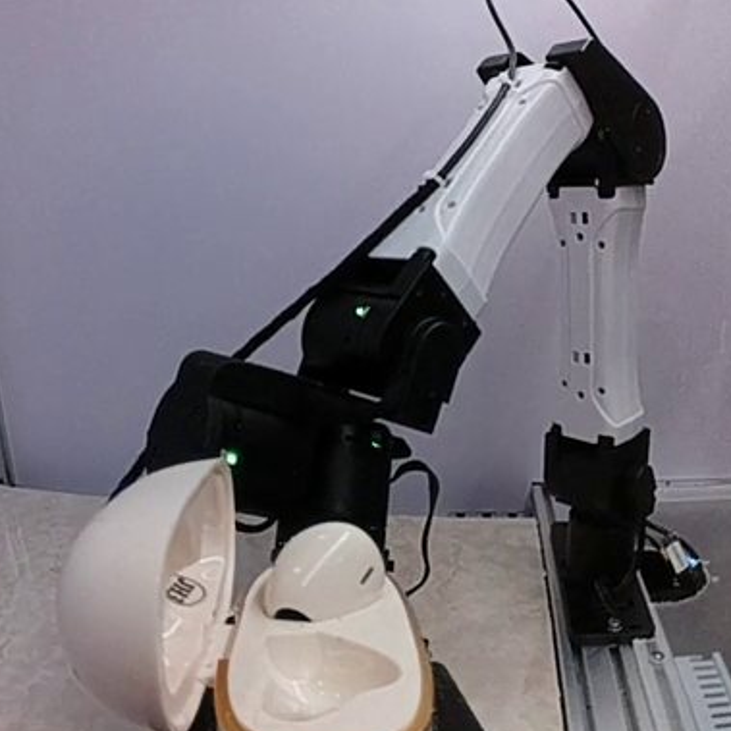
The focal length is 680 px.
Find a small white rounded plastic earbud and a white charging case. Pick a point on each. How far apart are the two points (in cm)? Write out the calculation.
Small white rounded plastic earbud: at (328, 575), depth ≈ 8.3 cm
White charging case: at (323, 703), depth ≈ 6.6 cm
Offset in the image plane ≈ 0.9 cm
Depth offset = 8.3 - 6.6 = 1.7 cm
Total distance = sqrt(offset in the image plane^2 + depth offset^2) = sqrt(0.9^2 + 1.7^2) = 1.9 cm
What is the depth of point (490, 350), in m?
0.745
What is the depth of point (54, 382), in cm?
88.3
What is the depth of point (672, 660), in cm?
42.3
